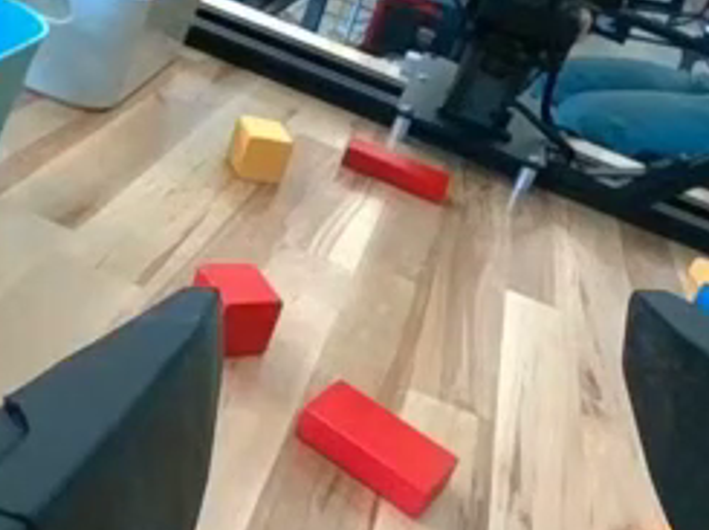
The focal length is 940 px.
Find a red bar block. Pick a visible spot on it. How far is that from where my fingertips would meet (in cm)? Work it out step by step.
Where the fingertips would meet: at (443, 338), depth ≈ 11.0 cm
Red bar block: at (250, 299), depth ≈ 40.1 cm
Ahead = object depth - fingertip depth = 40.1 - 11.0 = 29.1 cm
Right of the fingertips ≈ -5.5 cm
Down from the fingertips ≈ 3.5 cm
Total distance = sqrt(ahead^2 + right^2 + down^2) = sqrt(29.1^2 + (-5.5)^2 + 3.5^2) = 29.8 cm
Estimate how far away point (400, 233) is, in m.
0.582
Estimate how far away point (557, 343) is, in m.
0.521
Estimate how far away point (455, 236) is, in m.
0.605
